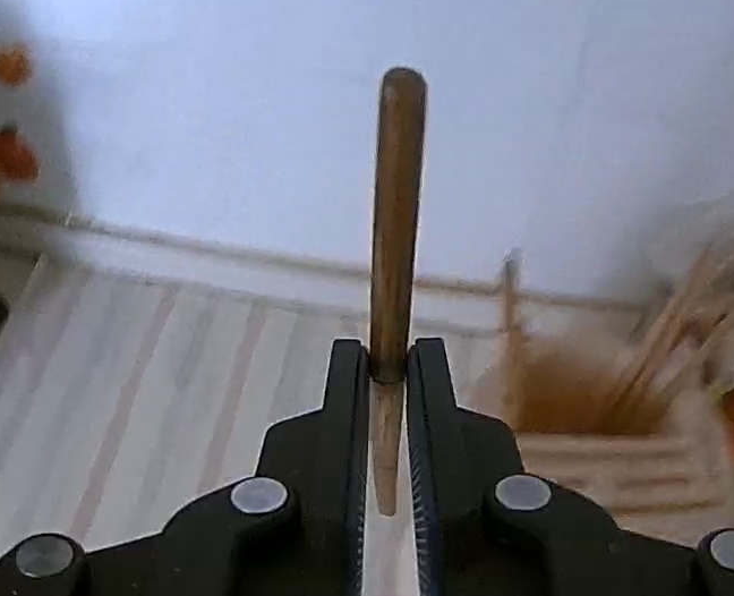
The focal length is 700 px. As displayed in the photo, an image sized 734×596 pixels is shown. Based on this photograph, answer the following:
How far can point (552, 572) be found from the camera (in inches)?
2.69

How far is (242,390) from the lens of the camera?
548 mm

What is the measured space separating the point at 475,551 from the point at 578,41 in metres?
0.381

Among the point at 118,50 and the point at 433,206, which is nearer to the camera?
the point at 118,50

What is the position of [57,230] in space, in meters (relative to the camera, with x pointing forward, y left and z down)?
(0.586, 0.283, -0.053)

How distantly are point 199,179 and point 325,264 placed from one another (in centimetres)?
12.7

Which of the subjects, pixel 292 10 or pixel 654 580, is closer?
pixel 654 580

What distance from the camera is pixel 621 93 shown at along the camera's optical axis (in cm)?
41.3

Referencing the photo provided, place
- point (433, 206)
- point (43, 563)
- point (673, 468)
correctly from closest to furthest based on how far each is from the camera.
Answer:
point (43, 563)
point (673, 468)
point (433, 206)

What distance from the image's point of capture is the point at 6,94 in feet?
1.582

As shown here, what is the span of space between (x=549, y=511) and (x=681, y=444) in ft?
0.912

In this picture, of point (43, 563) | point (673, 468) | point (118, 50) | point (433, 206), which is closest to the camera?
point (43, 563)

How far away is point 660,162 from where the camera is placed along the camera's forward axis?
1.475 feet

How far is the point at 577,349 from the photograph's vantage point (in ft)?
1.148

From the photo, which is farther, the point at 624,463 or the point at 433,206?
the point at 433,206

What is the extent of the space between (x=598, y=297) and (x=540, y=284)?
0.176 ft

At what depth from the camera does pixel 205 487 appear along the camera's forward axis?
490 millimetres

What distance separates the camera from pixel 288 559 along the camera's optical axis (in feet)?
0.249

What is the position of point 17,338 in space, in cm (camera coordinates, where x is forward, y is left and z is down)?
(55.1, 30.3, 4.5)

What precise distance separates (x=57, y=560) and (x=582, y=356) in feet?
1.038

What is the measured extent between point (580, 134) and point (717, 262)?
0.145 meters

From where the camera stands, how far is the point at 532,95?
424mm

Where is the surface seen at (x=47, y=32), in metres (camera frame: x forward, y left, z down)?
(0.432, 0.232, -0.182)
